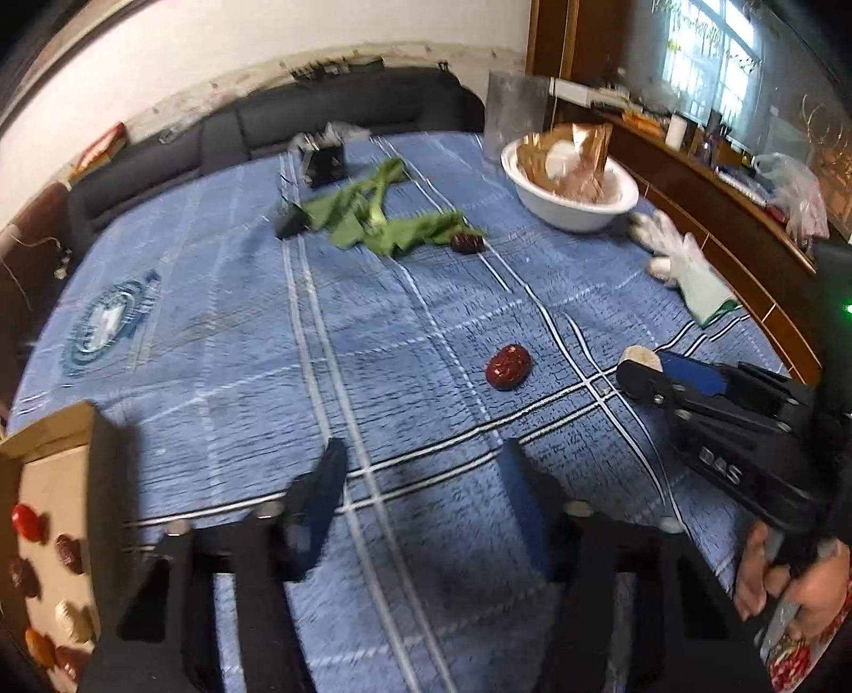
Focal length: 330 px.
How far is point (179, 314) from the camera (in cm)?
21.6
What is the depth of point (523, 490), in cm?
9.0
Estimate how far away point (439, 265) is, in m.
0.246
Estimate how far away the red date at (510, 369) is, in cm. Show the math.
Actual size ≈ 2.1 cm
Endpoints: (495, 354), (522, 381)
Size in the image = √((522 - 495)² + (381 - 354)²) = 38 px
Depth = focal length × actual size / size in the image = 330 × 2.1 / 38 = 18.2 cm
